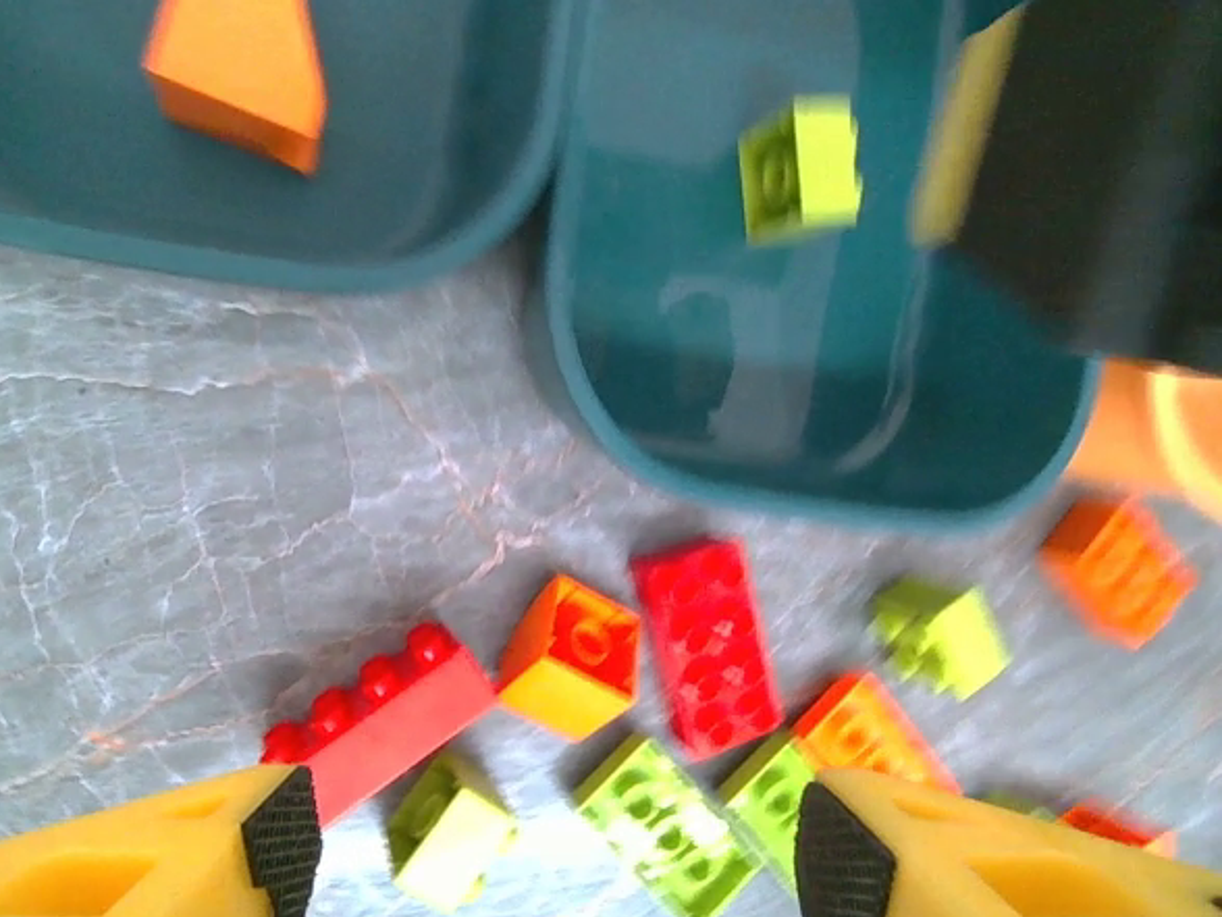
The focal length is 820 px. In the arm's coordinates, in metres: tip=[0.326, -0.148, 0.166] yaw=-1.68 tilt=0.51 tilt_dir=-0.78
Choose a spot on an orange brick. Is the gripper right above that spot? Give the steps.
Orange brick: pixel (1108, 556)
Spot straight below the gripper: (388, 591)
Error right in the picture ~ 0.255 m
Error up in the picture ~ 0.000 m
Picture right, in the arm's axes = (cos(yaw), sin(yaw)) = (cos(-1.68), sin(-1.68)) = (-0.109, -0.994)
Picture up, in the arm's axes = (-sin(yaw), cos(yaw)) = (0.994, -0.109)
Move = error right * picture right + error up * picture up = 0.255 * (-0.109, -0.994) + 0.000 * (0.994, -0.109) = (-0.028, -0.253) m
New position = tip + move = (0.326, -0.148) + (-0.028, -0.253) = (0.298, -0.401) m
Distance to move = sqrt((-0.028)**2 + (-0.253)**2) = 0.255 m
Lined up (within 0.02 m)? 0.255 >= 0.02, so no
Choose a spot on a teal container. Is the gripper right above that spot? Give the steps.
Teal container: pixel (836, 375)
Spot straight below the gripper: (388, 591)
Error right in the picture ~ 0.151 m
Error up in the picture ~ 0.065 m
Picture right, in the arm's axes = (cos(yaw), sin(yaw)) = (cos(-1.68), sin(-1.68)) = (-0.109, -0.994)
Picture up, in the arm's axes = (-sin(yaw), cos(yaw)) = (0.994, -0.109)
Move = error right * picture right + error up * picture up = 0.151 * (-0.109, -0.994) + 0.065 * (0.994, -0.109) = (0.048, -0.157) m
New position = tip + move = (0.326, -0.148) + (0.048, -0.157) = (0.374, -0.305) m
Distance to move = sqrt(0.048**2 + (-0.157)**2) = 0.164 m
Lined up (within 0.02 m)? 0.164 >= 0.02, so no
